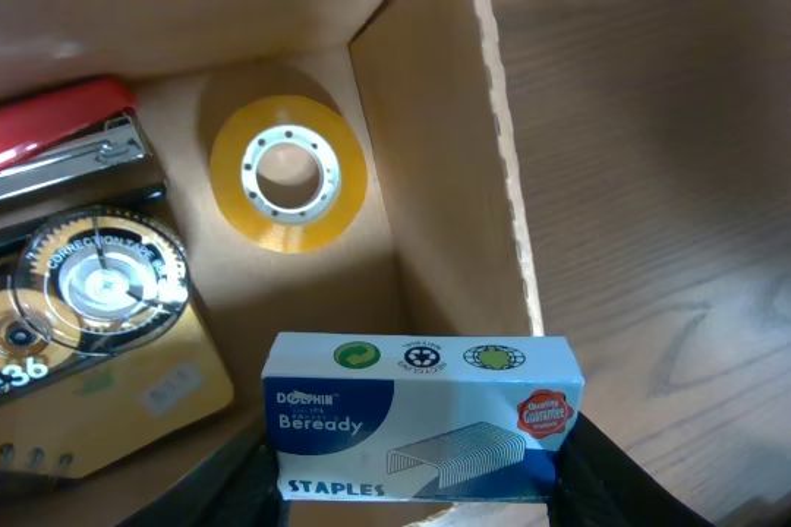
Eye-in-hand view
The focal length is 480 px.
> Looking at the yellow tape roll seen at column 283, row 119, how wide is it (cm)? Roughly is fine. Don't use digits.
five centimetres
